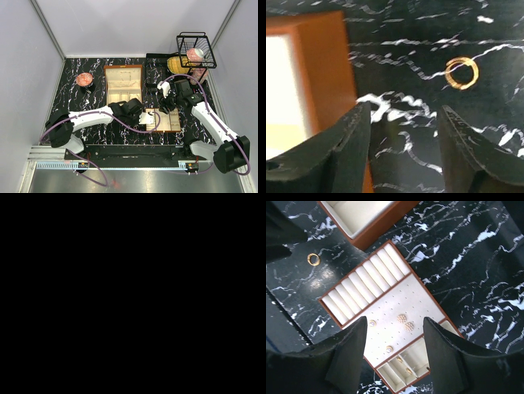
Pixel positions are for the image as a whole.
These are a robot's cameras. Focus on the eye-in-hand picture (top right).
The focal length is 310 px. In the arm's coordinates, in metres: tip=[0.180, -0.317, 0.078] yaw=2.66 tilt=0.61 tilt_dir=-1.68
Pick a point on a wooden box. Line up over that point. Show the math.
Wooden box: at (322, 76)
Spot straight below the gripper: (428, 70)
Gap right in the image ≈ -0.057 m
Gap up in the image ≈ 0.004 m
Image right, in the arm's axes = (cos(yaw), sin(yaw)) = (cos(2.66), sin(2.66)) = (-0.886, 0.463)
Image up, in the arm's axes = (-sin(yaw), cos(yaw)) = (-0.463, -0.886)
Move = gap right × image right + gap up × image up = -0.057 × (-0.886, 0.463) + 0.004 × (-0.463, -0.886) = (0.049, -0.030) m
Goal = tip + move = (0.180, -0.317) + (0.049, -0.030) = (0.229, -0.347) m
Distance to move = √(0.049² + (-0.030)²) = 0.057 m
Lined up already (within 0.02 m)? 0.057 ≥ 0.02, so no
